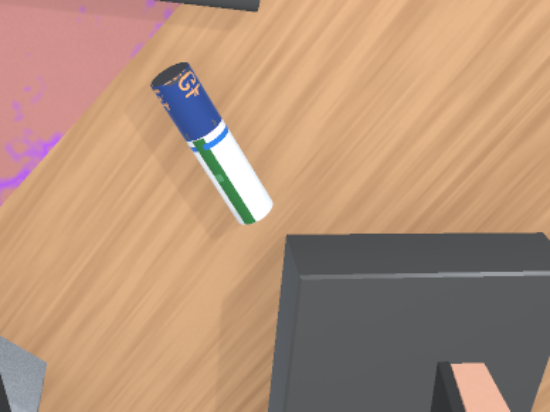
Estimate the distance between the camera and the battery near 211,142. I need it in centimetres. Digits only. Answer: 16.1
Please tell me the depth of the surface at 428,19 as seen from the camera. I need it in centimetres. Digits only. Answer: 16.5
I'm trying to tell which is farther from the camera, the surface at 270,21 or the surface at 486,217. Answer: surface at 486,217
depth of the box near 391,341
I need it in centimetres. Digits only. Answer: 18.7
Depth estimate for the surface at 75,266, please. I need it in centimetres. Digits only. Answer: 18.5
